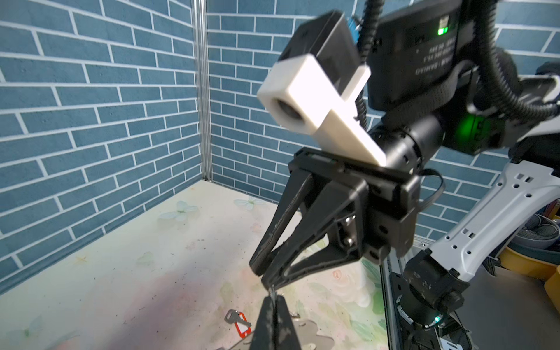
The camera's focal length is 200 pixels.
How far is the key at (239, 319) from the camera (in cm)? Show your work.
Real size ≈ 5.1 cm
Edge pixels: (226, 314), (250, 323)
Size in pixels = sqrt((250 - 226)^2 + (323 - 314)^2) = 26 px
Depth = focal length * real size / size in pixels = 200 * 5.1 / 26 = 39.2 cm
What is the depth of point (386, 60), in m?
0.133
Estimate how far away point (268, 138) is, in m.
0.731
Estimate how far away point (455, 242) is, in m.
0.343
